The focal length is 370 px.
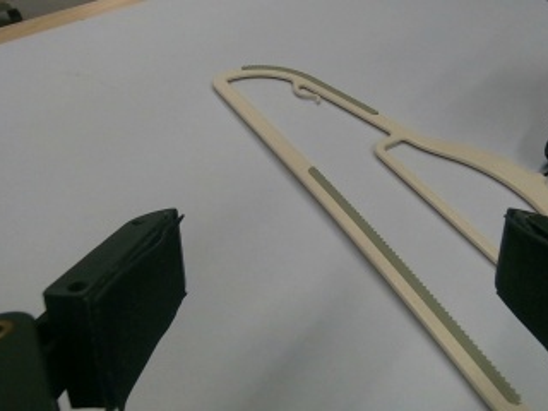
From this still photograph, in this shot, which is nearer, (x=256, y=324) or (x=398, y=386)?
(x=398, y=386)

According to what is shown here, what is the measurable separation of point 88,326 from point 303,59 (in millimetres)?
302

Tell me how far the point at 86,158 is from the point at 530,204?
27.1 centimetres

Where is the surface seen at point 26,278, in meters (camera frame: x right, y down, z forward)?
(-0.118, 0.035, 0.186)

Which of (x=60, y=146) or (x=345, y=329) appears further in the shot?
(x=60, y=146)

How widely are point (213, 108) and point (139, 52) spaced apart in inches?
4.52

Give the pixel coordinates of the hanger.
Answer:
[468, 158]

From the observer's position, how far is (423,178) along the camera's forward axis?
22.0 cm

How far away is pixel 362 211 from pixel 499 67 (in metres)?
0.213

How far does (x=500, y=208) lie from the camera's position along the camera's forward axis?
0.667ft

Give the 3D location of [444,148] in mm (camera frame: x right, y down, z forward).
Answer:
(112, -38, 236)

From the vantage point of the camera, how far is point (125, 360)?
7.2cm

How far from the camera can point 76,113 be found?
0.277 meters

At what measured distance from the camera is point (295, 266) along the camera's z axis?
0.603 feet

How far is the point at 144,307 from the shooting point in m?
0.078

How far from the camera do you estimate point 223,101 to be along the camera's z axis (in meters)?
0.281

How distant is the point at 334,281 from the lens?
0.581 ft

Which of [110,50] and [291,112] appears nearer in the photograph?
[291,112]
